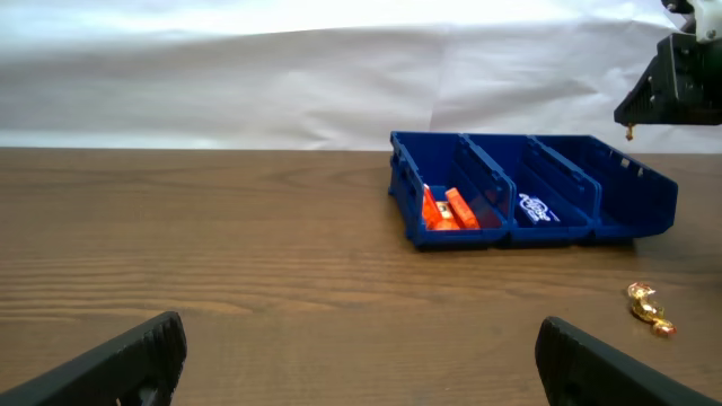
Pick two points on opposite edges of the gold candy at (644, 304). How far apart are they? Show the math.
Physical size ≈ 5.1 cm
Edges: (633, 283), (660, 333)
Size in pixels = √((660 − 633)² + (333 − 283)²) = 57 px
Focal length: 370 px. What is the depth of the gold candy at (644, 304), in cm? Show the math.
Distance = focal length × physical size ÷ size in pixels = 370 × 5.1 ÷ 57 = 33.1 cm
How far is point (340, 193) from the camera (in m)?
0.505
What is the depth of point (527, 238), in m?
0.399
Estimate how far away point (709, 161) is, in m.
0.686
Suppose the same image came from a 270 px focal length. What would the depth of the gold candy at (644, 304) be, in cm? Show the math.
Distance = focal length × physical size ÷ size in pixels = 270 × 5.1 ÷ 57 = 24.2 cm
